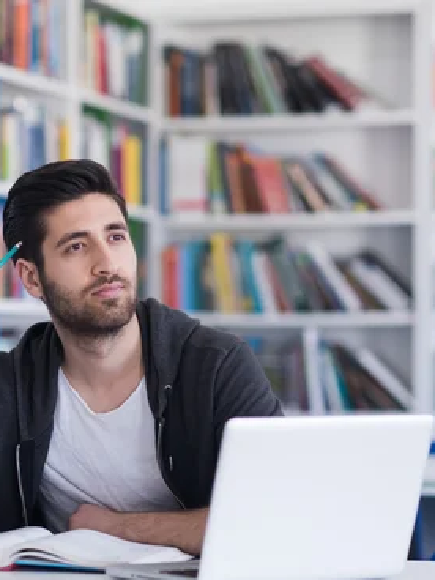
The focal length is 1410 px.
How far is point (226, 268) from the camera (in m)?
5.570
